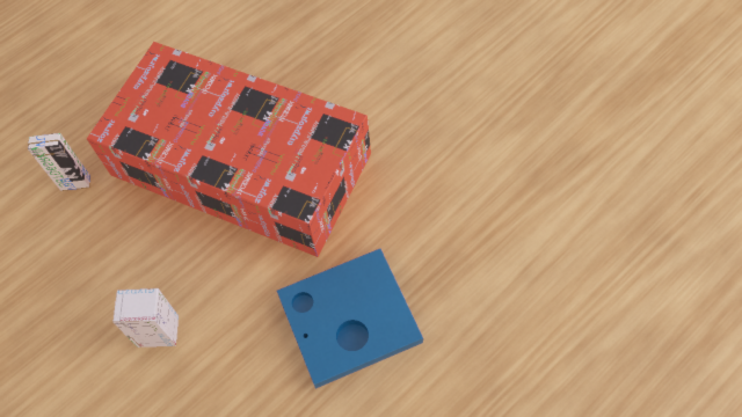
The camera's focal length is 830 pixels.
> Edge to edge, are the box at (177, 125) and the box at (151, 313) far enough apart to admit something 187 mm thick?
No
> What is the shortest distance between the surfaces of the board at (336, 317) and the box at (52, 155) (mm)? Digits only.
203
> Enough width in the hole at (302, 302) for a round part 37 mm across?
No
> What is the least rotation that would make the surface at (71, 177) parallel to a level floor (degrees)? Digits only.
90
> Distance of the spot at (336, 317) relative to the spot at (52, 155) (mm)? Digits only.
271
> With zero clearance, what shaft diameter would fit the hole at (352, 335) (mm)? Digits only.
26
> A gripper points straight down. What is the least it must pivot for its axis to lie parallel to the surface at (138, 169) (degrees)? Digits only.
0
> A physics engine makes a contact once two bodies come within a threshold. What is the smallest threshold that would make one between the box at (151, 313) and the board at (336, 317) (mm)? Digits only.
82
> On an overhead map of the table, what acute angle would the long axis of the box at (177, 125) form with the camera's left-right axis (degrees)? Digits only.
24
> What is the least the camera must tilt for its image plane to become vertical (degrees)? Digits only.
63
